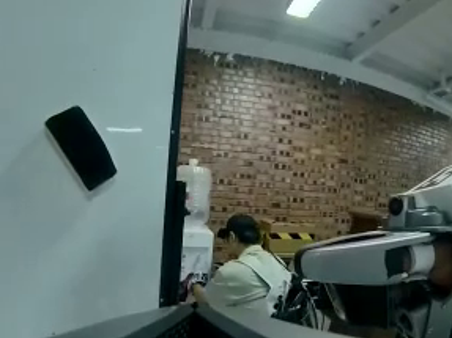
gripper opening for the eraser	6 cm
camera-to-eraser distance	30 cm
